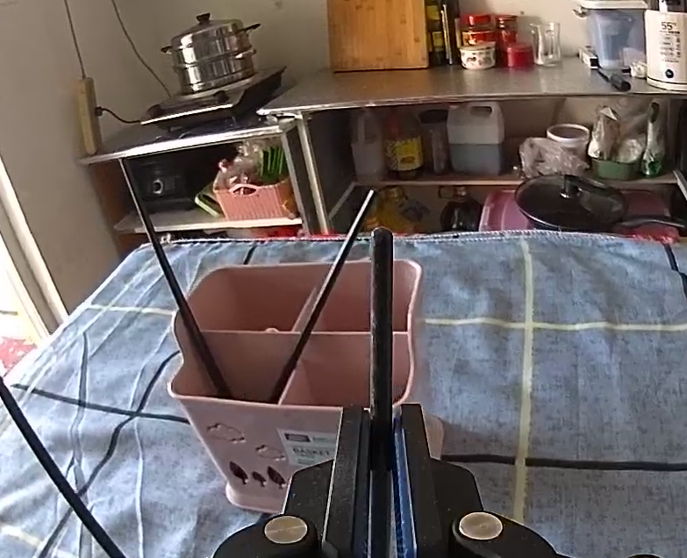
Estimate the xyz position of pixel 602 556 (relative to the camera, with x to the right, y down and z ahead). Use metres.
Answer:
(0.149, 0.163, 0.260)

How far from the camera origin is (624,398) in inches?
14.11

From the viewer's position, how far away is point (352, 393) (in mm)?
321

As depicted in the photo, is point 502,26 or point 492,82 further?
point 502,26

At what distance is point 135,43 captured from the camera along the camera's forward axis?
65.15 inches

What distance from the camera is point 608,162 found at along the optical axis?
53.86 inches

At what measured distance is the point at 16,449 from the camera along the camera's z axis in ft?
1.434

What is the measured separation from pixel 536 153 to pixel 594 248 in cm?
102.6

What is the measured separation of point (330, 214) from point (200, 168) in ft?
1.449

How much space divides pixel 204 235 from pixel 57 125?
603 mm

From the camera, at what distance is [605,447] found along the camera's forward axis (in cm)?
32.7

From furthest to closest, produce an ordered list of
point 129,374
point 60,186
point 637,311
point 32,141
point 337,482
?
point 60,186 > point 32,141 > point 129,374 > point 637,311 > point 337,482

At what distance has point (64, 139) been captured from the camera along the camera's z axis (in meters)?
1.450

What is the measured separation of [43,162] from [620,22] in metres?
1.626

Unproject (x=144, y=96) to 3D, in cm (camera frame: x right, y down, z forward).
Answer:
(-70.6, -64.1, 173.7)

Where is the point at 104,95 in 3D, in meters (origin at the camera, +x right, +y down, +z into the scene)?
(-0.782, -0.596, 1.567)

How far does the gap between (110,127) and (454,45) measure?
1.110m

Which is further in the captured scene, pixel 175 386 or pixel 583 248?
pixel 583 248

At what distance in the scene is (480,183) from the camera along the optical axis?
1.543 m

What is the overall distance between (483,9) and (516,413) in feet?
4.600

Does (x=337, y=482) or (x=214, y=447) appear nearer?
(x=337, y=482)

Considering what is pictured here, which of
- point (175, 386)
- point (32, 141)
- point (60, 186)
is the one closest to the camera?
point (175, 386)

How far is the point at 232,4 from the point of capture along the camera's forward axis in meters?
1.622
